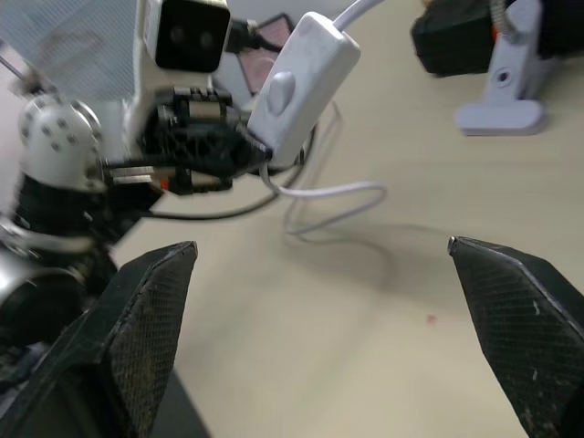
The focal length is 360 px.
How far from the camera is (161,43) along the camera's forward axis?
0.618 feet

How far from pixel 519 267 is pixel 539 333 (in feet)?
0.043

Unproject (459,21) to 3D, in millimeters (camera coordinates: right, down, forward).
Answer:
(168, -193, 348)

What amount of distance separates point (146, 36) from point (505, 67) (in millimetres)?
285

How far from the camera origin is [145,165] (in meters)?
0.193

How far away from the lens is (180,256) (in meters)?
0.090

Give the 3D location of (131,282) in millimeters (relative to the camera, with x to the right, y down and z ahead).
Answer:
(-31, 13, 71)

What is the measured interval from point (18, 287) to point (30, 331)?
34 mm

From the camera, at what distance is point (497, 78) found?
30.8cm

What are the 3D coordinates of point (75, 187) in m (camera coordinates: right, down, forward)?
(-0.159, -0.023, 0.268)

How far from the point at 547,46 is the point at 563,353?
35.1 centimetres

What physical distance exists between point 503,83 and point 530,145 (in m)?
0.062

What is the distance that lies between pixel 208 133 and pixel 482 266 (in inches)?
5.32

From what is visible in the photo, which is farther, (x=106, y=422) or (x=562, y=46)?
(x=562, y=46)

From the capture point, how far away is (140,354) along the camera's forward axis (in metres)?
0.065

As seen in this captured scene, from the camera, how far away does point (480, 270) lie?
8.7 cm

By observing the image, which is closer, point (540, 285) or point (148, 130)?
point (540, 285)

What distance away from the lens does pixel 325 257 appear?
13.00 inches

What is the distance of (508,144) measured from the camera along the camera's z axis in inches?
11.61

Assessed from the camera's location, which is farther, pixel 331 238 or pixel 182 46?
pixel 331 238

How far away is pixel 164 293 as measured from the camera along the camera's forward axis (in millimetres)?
78

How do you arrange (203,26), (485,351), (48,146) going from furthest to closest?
(48,146) → (203,26) → (485,351)

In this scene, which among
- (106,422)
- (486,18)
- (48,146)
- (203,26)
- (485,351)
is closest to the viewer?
(106,422)
